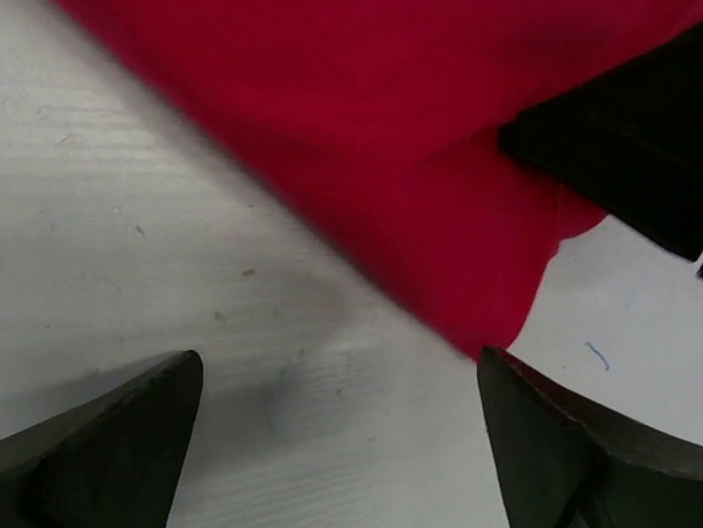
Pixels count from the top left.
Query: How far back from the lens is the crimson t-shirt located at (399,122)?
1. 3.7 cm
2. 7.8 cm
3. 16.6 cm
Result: 3
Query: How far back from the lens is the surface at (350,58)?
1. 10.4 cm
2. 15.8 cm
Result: 2
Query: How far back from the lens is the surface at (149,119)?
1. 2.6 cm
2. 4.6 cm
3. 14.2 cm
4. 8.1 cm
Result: 3
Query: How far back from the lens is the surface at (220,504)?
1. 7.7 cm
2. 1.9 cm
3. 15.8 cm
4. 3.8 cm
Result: 3
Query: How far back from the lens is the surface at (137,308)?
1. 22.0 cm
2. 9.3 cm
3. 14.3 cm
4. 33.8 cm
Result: 3
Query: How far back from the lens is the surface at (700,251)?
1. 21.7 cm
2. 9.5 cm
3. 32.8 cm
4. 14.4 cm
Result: 4
